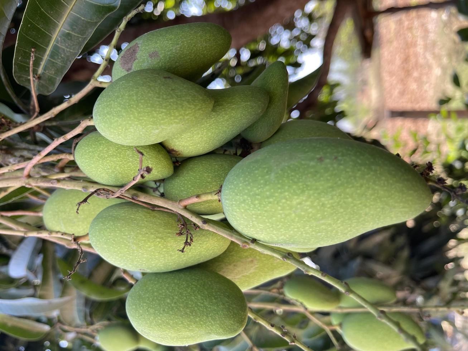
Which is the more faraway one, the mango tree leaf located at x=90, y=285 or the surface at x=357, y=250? The surface at x=357, y=250
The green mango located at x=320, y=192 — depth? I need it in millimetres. Roughly 251 mm
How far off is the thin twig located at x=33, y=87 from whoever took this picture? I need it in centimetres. Roughly 32.9 cm
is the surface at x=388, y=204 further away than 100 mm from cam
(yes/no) Yes
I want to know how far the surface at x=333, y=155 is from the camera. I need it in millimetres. Roughly 254 mm
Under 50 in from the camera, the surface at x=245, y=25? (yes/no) Yes
